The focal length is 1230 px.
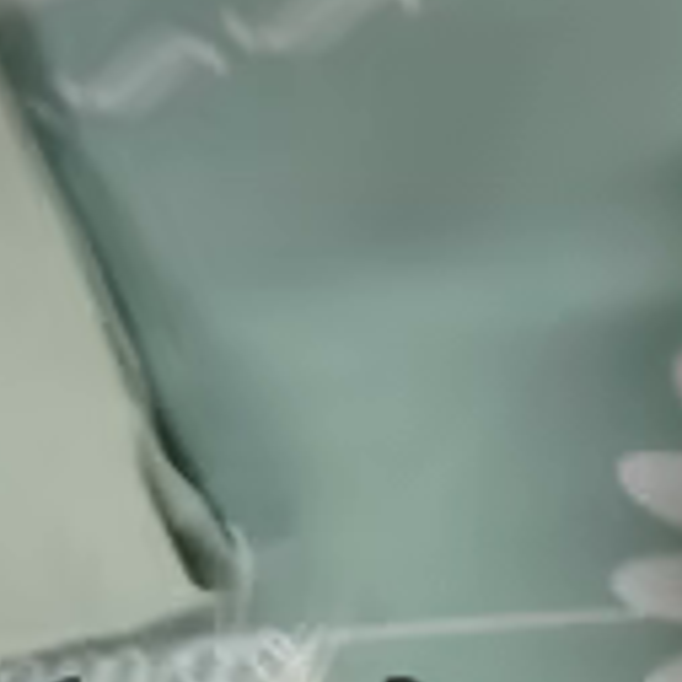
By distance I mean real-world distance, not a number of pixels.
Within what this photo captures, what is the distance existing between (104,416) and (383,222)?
78 mm

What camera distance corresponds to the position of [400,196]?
0.226 metres

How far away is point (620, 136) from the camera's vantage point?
0.210m

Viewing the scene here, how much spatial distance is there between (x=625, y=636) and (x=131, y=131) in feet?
0.447

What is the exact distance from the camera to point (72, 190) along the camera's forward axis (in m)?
0.250

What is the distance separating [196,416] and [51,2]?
86 mm

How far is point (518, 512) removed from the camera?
239 mm

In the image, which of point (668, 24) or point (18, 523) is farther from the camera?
point (18, 523)

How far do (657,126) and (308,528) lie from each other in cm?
10.5

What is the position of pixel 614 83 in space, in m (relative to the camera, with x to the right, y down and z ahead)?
(0.043, -0.041, 0.208)

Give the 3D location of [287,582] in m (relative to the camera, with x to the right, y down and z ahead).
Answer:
(-0.011, 0.052, 0.261)

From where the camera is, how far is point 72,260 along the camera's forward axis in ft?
0.837

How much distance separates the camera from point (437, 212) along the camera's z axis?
0.225 m

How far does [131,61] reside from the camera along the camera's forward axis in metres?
0.237

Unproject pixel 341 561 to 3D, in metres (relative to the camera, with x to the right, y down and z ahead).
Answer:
(0.000, 0.046, 0.255)

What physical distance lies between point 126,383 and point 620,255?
0.344 ft

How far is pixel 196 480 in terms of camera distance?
0.264m

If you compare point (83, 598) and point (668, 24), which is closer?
point (668, 24)

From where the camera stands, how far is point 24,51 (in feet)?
0.802
